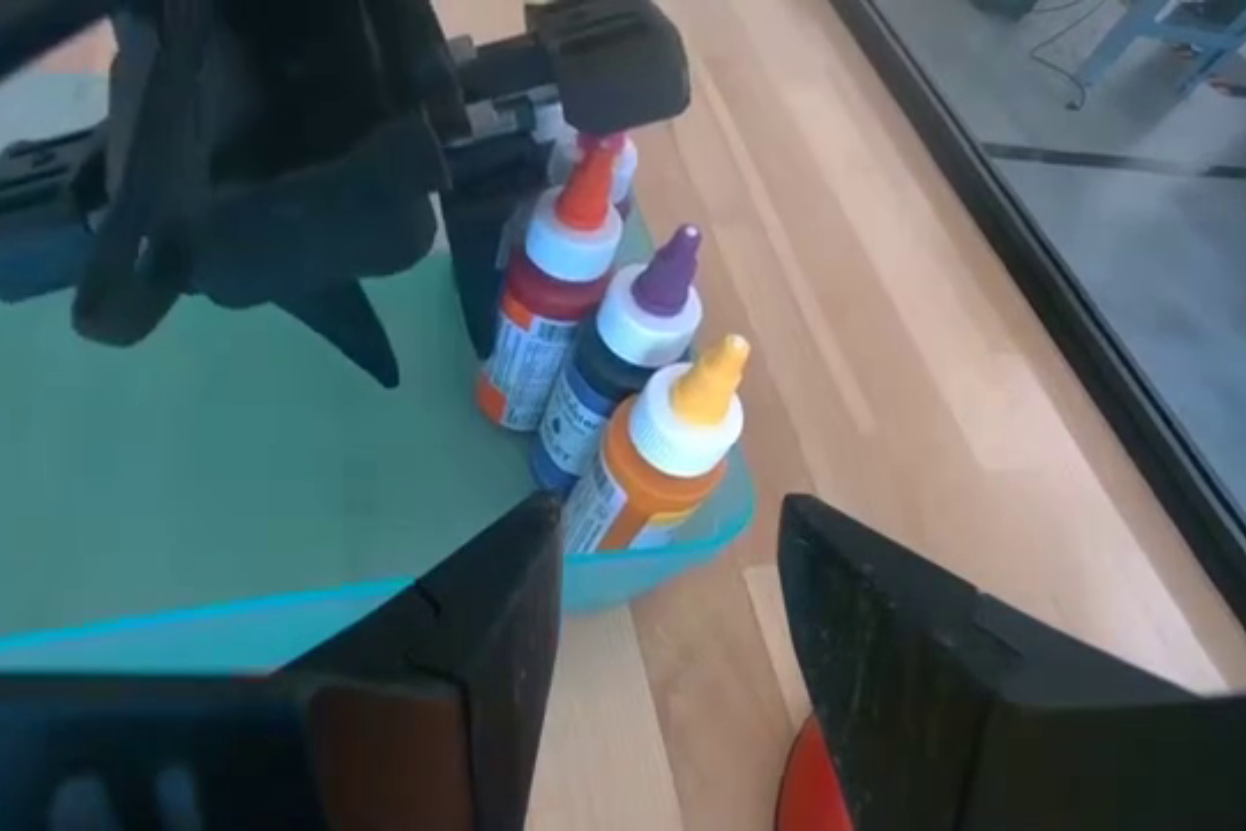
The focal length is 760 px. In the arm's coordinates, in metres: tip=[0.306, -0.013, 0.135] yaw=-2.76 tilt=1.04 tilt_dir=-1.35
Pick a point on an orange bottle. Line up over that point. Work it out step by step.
Orange bottle: at (656, 451)
Where the gripper would land: (505, 771)
Offset right in the image: about 0.020 m
Offset up in the image: about 0.060 m
Image right, in the arm's axes = (cos(yaw), sin(yaw)) = (cos(-2.76), sin(-2.76)) = (-0.928, -0.372)
Image up, in the arm's axes = (-sin(yaw), cos(yaw)) = (0.372, -0.928)
Move = offset right * image right + offset up * image up = 0.020 * (-0.928, -0.372) + 0.060 * (0.372, -0.928) = (0.004, -0.063) m
Goal = tip + move = (0.306, -0.013) + (0.004, -0.063) = (0.310, -0.076) m
Distance to move = sqrt(0.004^2 + (-0.063)^2) = 0.063 m
Lined up to begin with (within 0.02 m)? 0.063 >= 0.02, so no
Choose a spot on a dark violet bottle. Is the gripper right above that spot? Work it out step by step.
Dark violet bottle: at (612, 347)
Where the gripper would land: (505, 771)
Offset right in the image: about 0.009 m
Offset up in the image: about 0.095 m
Image right, in the arm's axes = (cos(yaw), sin(yaw)) = (cos(-2.76), sin(-2.76)) = (-0.928, -0.372)
Image up, in the arm's axes = (-sin(yaw), cos(yaw)) = (0.372, -0.928)
Move = offset right * image right + offset up * image up = 0.009 * (-0.928, -0.372) + 0.095 * (0.372, -0.928) = (0.027, -0.092) m
Goal = tip + move = (0.306, -0.013) + (0.027, -0.092) = (0.333, -0.105) m
Distance to move = sqrt(0.027^2 + (-0.092)^2) = 0.096 m
Lined up (within 0.02 m)? 0.096 >= 0.02, so no
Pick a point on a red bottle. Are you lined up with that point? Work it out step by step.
Red bottle: at (538, 324)
Where the gripper would land: (505, 771)
Offset right in the image: about -0.010 m, ignoring height (the point only appears right of the landing spot because of the viewpoint)
Offset up in the image: about 0.115 m
Image right, in the arm's axes = (cos(yaw), sin(yaw)) = (cos(-2.76), sin(-2.76)) = (-0.928, -0.372)
Image up, in the arm's axes = (-sin(yaw), cos(yaw)) = (0.372, -0.928)
Move = offset right * image right + offset up * image up = -0.010 * (-0.928, -0.372) + 0.115 * (0.372, -0.928) = (0.052, -0.103) m
Goal = tip + move = (0.306, -0.013) + (0.052, -0.103) = (0.358, -0.116) m
Distance to move = sqrt(0.052^2 + (-0.103)^2) = 0.115 m
Lined up (within 0.02 m)? 0.115 >= 0.02, so no
